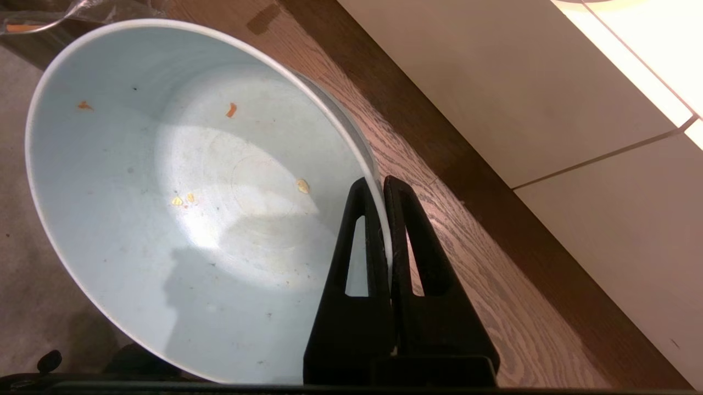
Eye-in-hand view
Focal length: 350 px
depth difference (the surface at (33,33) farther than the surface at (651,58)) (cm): 12
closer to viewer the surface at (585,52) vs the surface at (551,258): surface at (585,52)
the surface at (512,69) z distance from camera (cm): 38
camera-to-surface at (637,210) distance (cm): 37
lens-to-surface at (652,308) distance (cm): 48
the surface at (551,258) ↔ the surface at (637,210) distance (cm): 34
